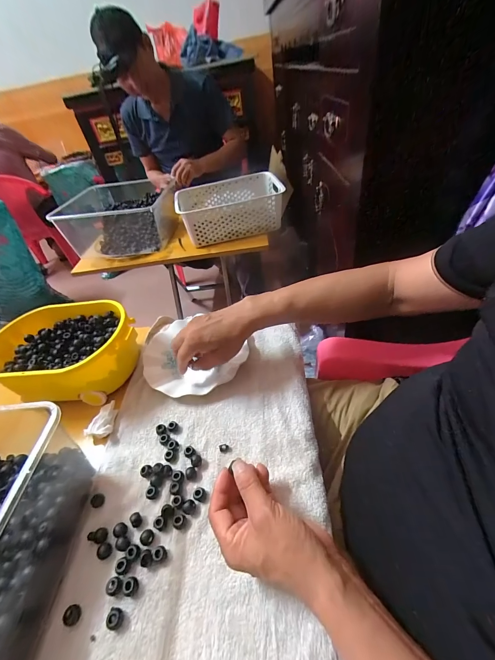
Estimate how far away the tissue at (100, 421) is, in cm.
43.8
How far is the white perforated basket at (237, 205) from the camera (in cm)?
87.2
